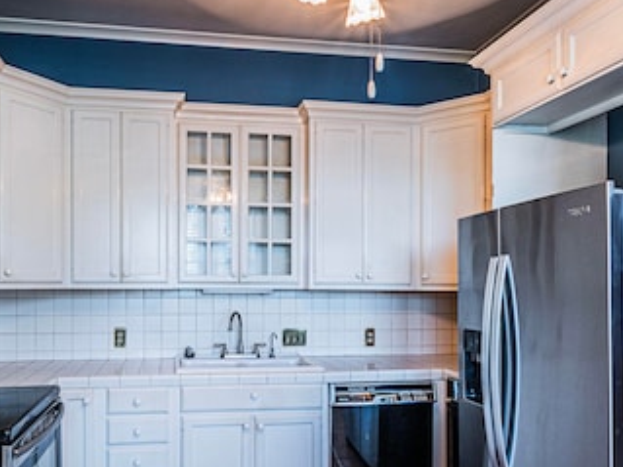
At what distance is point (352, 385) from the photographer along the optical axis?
310 cm

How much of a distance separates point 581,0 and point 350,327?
2.21 metres

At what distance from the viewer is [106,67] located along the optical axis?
138 inches

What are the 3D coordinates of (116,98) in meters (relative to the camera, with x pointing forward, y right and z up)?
(3.23, -1.07, 0.73)

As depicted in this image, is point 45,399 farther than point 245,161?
No

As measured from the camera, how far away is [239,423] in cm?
297

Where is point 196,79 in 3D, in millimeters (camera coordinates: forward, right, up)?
(3616, -706, 924)

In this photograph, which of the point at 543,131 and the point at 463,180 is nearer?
the point at 543,131

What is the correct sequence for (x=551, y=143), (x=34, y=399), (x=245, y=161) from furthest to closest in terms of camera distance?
(x=245, y=161) > (x=551, y=143) > (x=34, y=399)

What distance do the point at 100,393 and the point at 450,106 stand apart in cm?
252

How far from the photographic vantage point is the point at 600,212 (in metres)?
1.83

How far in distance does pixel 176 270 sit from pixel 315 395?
3.42 feet

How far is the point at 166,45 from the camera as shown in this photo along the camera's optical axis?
3.58 meters

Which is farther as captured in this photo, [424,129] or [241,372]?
[424,129]

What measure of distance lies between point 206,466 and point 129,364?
0.72m

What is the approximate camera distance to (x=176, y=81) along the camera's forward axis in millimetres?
3587

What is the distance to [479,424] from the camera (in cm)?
247

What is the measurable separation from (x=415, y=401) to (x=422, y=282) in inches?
28.7

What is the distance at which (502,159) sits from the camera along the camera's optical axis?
2860 millimetres

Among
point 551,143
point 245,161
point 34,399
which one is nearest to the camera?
point 34,399

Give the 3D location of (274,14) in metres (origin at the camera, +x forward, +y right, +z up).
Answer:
(3.32, -0.21, 1.19)

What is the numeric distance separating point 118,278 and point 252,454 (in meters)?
1.20

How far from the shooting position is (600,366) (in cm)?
181
